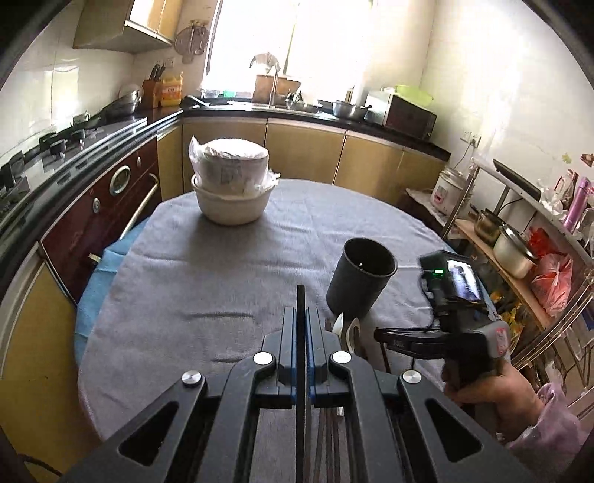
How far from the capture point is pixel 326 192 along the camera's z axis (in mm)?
678

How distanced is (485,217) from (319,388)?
3.518 ft

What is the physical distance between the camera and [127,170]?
16.84 inches

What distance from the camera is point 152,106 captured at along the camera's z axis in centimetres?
101.0

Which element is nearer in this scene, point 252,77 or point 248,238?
point 248,238

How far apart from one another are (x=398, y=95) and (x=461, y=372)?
1.561 metres

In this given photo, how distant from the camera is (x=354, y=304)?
30.9 centimetres

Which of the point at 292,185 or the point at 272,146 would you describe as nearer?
the point at 292,185

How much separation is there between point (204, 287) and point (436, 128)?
186.4 centimetres

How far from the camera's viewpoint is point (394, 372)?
0.271 metres

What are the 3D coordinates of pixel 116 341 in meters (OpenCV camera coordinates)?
(-0.245, 0.117, 0.222)

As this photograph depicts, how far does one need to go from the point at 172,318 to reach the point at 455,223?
1049 mm

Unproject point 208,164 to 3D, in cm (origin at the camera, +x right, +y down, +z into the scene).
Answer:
(-16.0, -16.6, 37.1)

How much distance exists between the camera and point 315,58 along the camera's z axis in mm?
1213

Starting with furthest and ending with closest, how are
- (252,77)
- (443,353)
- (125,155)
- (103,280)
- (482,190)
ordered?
(252,77)
(482,190)
(125,155)
(103,280)
(443,353)

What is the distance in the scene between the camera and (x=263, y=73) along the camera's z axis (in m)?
1.143

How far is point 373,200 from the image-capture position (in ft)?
2.322

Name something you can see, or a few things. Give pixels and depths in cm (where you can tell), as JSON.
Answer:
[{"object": "grey tablecloth", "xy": [208, 282], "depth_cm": 33.9}, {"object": "dark chopstick", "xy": [301, 301]}, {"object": "black cup", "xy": [361, 282], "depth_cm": 28.1}]
